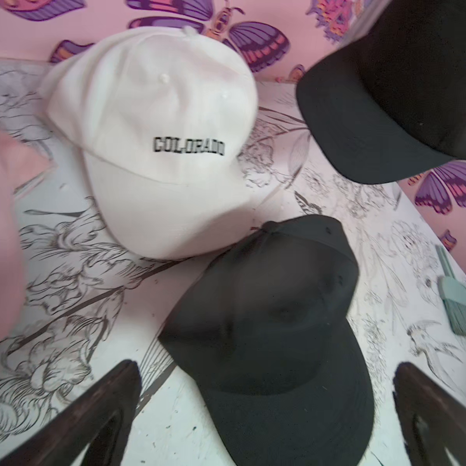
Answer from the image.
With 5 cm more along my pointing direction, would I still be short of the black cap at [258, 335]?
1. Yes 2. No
1
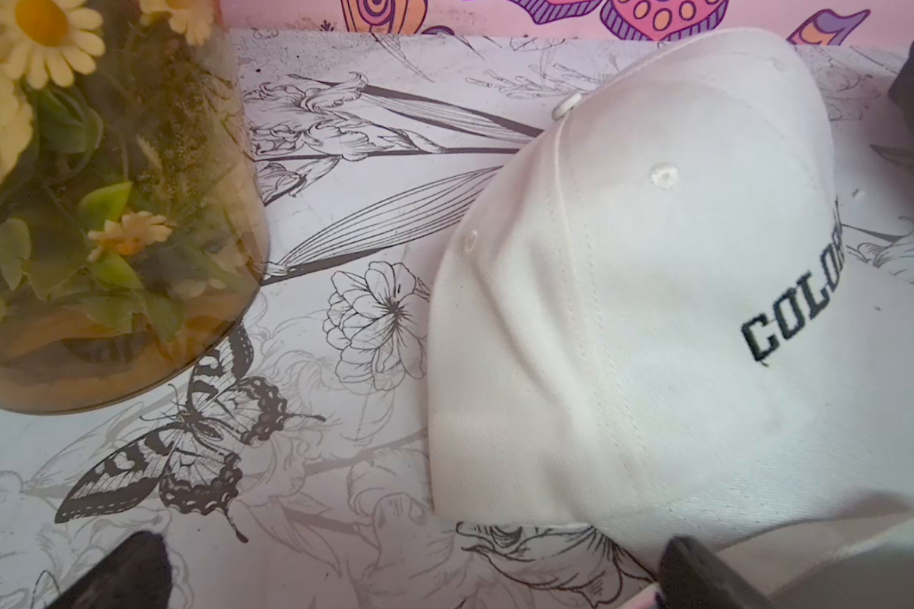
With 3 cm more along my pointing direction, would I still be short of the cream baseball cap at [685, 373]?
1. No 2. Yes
2
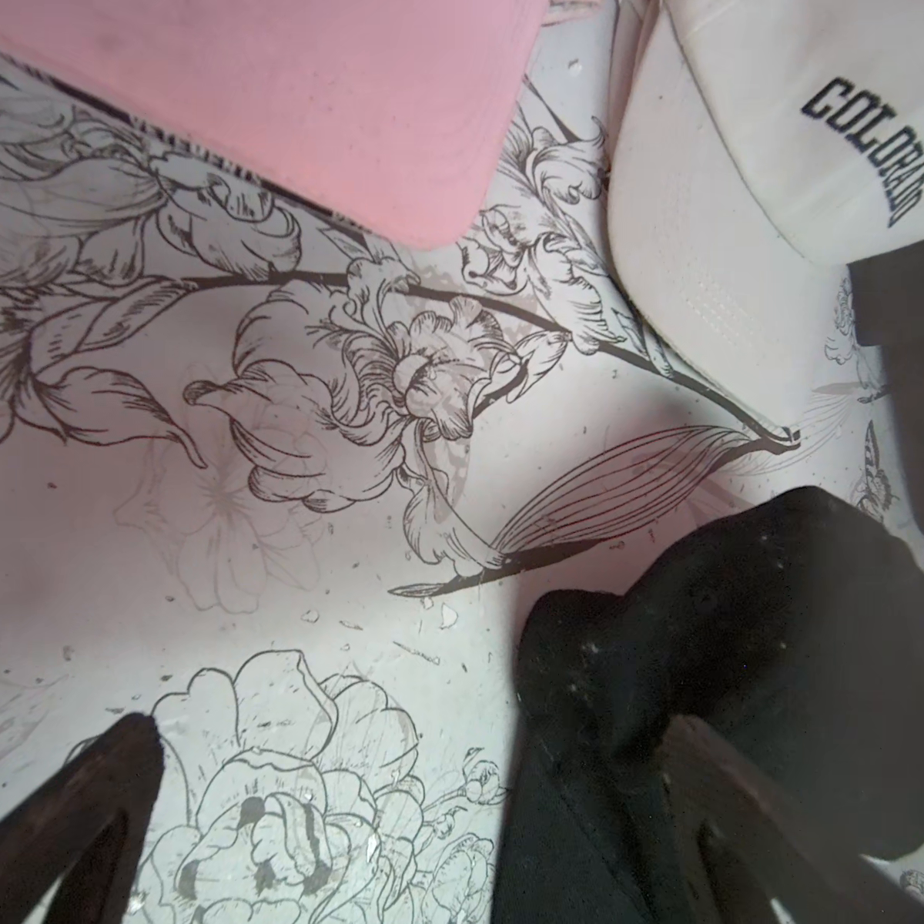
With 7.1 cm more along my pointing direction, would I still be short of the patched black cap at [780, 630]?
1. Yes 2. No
2
